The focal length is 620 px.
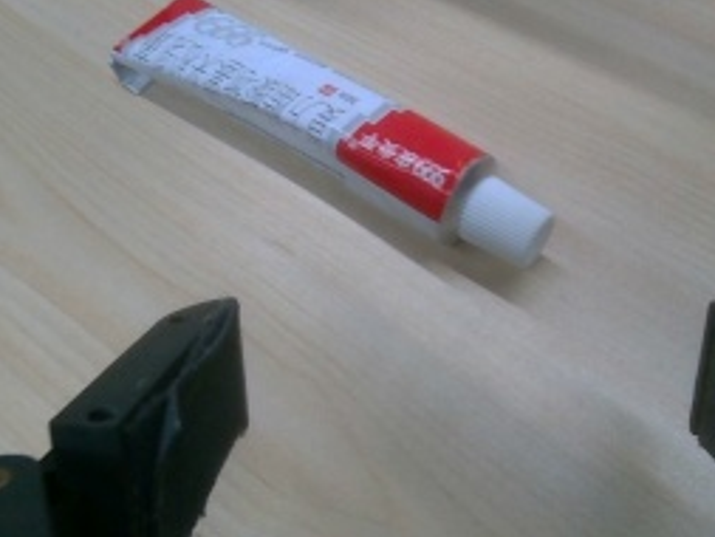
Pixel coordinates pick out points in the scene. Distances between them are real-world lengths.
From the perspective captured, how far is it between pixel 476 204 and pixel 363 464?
0.187 ft

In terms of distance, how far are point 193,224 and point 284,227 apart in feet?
0.075

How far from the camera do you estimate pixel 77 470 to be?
0.210ft

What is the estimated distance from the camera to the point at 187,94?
17.5 cm

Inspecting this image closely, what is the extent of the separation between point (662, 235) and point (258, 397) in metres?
0.097

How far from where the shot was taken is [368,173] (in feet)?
0.429

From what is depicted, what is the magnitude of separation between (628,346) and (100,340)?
0.386 ft

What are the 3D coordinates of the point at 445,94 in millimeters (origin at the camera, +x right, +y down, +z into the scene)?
(23, -45, 161)

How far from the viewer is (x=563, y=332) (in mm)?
128

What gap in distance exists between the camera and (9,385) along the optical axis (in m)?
0.144

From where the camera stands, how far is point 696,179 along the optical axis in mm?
139

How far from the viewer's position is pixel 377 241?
0.476 ft

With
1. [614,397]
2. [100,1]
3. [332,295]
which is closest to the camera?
[614,397]

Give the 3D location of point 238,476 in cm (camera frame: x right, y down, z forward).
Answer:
(-2.4, 4.2, 12.6)

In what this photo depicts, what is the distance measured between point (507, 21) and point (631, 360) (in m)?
0.100

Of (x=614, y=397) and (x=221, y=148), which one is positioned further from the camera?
(x=221, y=148)

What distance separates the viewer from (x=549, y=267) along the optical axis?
135 millimetres

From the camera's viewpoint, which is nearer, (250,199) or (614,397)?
(614,397)

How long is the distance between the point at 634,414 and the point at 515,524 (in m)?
0.033

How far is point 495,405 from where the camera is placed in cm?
12.4

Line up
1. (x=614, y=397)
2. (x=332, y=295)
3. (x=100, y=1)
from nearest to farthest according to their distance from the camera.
(x=614, y=397) → (x=332, y=295) → (x=100, y=1)

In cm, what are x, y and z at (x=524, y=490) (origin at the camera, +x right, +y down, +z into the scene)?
(3.3, 4.3, 11.6)
